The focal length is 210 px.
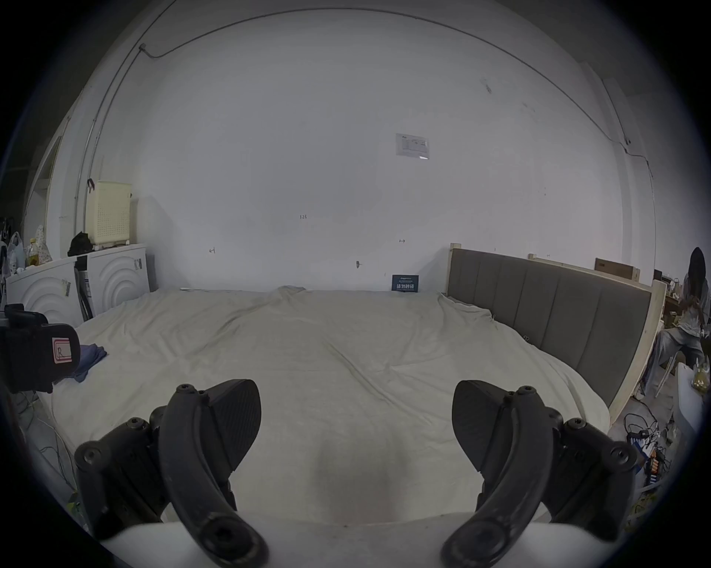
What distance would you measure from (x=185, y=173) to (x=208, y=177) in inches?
9.51

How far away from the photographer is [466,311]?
869 millimetres

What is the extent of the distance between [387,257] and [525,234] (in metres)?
1.199

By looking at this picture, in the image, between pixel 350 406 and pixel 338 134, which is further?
pixel 338 134

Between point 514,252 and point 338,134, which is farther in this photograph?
point 514,252

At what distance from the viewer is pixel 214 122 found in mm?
981

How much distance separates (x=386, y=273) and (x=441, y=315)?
0.527m

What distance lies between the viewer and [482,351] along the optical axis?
0.558 m

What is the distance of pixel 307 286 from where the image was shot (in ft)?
4.238

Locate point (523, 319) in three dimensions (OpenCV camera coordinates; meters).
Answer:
(0.597, 0.125, 0.590)

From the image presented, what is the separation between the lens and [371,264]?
4.234 feet

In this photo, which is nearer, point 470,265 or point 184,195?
point 470,265

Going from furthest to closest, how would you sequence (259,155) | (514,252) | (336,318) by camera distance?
(514,252) → (259,155) → (336,318)

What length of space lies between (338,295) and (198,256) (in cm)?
103.4

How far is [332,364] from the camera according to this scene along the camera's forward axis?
0.542 metres

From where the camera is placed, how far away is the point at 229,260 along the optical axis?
1.219 metres

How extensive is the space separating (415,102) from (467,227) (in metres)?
0.958

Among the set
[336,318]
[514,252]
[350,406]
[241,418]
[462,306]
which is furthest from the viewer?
[514,252]

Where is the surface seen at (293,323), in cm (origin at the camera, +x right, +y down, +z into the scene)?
(-23.3, 14.8, 76.9)

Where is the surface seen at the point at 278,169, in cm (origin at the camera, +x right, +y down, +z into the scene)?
(-47.3, -71.1, 112.0)

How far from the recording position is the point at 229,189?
1.119 m

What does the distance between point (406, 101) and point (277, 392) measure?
1.704 meters

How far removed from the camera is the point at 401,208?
1225 millimetres
